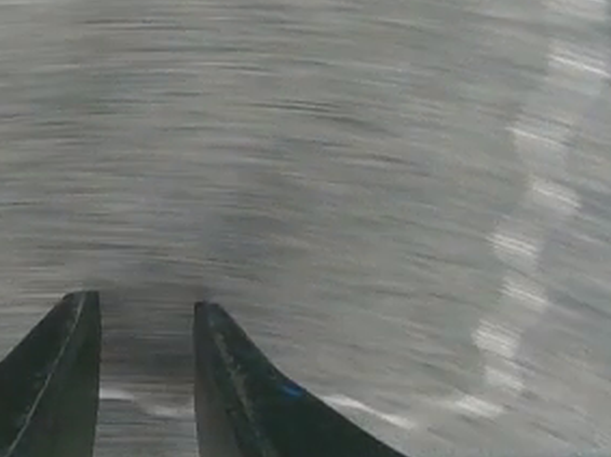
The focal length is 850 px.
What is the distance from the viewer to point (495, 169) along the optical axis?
14.9cm

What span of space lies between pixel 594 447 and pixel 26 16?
0.476 feet

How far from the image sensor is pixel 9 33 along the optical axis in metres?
0.122

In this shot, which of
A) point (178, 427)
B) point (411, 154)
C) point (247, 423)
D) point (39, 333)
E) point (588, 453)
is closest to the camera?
point (247, 423)

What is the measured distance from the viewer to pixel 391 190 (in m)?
0.148

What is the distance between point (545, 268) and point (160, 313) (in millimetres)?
70

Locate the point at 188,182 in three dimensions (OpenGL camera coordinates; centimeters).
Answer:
(-2.0, 0.8, -14.1)

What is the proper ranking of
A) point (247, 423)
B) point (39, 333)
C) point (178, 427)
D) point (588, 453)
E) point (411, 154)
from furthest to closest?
point (588, 453) > point (178, 427) > point (411, 154) > point (39, 333) > point (247, 423)

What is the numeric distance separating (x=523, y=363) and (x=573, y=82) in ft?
0.186

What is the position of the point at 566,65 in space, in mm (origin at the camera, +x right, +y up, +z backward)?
(41, 26, -143)

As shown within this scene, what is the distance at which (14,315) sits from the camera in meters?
0.144

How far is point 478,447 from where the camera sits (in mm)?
177

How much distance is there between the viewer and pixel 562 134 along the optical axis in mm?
149

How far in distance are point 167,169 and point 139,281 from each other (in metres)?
0.022

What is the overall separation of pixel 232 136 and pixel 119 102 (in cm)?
1.9

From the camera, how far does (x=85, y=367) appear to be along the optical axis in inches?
4.63

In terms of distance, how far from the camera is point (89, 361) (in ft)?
0.398

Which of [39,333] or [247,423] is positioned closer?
[247,423]

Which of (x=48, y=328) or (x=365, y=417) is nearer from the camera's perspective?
(x=48, y=328)

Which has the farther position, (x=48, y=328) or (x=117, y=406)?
(x=117, y=406)

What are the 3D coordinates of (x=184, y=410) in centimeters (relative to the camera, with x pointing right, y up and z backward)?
(-2.4, -3.5, -16.4)

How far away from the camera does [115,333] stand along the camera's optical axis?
0.151m

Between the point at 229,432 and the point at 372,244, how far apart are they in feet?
0.230
